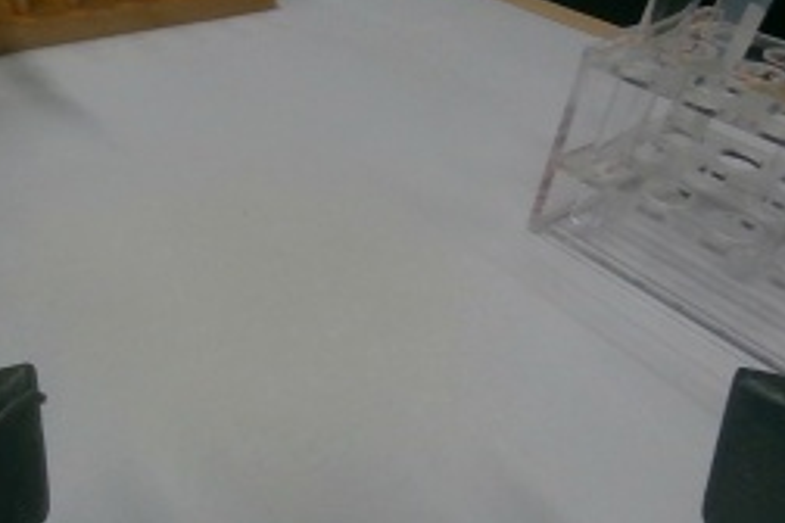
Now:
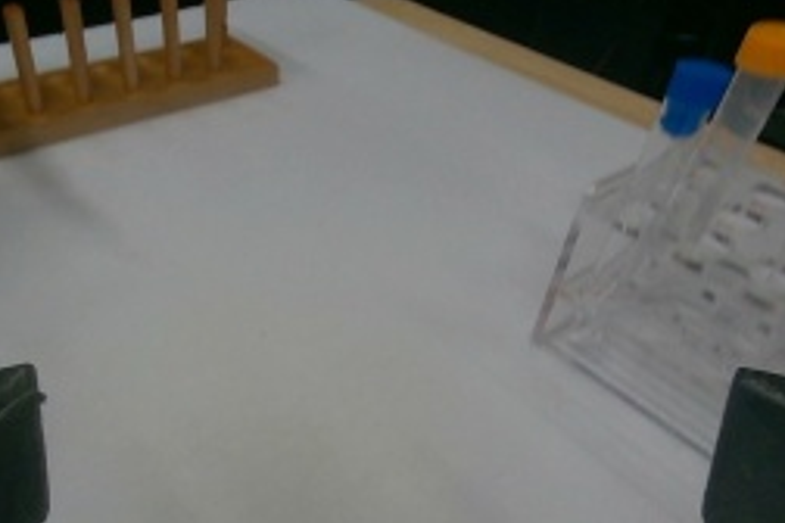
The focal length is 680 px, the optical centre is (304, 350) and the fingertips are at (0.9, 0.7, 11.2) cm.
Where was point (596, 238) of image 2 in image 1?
[597, 108]
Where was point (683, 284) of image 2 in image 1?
[691, 159]
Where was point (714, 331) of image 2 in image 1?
[723, 207]
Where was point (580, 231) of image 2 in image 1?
[578, 104]
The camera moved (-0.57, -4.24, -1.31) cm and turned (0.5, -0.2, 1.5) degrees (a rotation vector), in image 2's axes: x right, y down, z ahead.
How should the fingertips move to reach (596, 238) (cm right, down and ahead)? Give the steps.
In image 1: (597, 108)
Lens distortion: small
With the camera's turn undone = (597, 108) rotated by (-0.5, 0.2, -1.5) degrees = (593, 107)
Parallax in y = 107 - 238 = -131 px
Pixels from centre = 107 - 350 = -243 px
Depth = (focal length * move down - pixels from centre * move ahead) / parallax = (680 * (-4.24) - (-243) * (-1.31)) / (-131) = (-2883.2 - 318.33) / (-131) = -3201.53 / (-131) = 24.4 cm
Right of the camera = (x - centre x) * depth / focal length = (596 - 304) * 24.4 / 680 = 10.5 cm
Down from the camera = (y - centre y) * depth / focal length = (238 - 350) * 24.4 / 680 = -4.0 cm
Offset = (right, down, depth) - fingertips = (10.5, -4.0, 24.4) - (0.9, 0.7, 11.2) = (9.6, -4.7, 13.2) cm
Would the fingertips close on that exact spot? no
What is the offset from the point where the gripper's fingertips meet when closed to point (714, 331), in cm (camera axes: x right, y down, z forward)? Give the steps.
In image 1: (723, 207)
Lens distortion: small
With the camera's turn undone = (723, 207) rotated by (-0.5, 0.2, -1.5) degrees = (722, 202)
Parallax in y = 202 - 331 = -129 px
Pixels from centre = 202 - 350 = -148 px
Depth = (focal length * move down - pixels from centre * move ahead) / parallax = (680 * (-4.24) - (-148) * (-1.31)) / (-129) = (-2883.2 - 193.88) / (-129) = -3077.08 / (-129) = 23.9 cm
Right of the camera ≈ 14.6 cm
Down from the camera ≈ -0.7 cm
Offset = (right, down, depth) - fingertips = (14.6, -0.7, 23.9) - (0.9, 0.7, 11.2) = (13.7, -1.4, 12.7) cm
Would the fingertips close on that exact spot? no
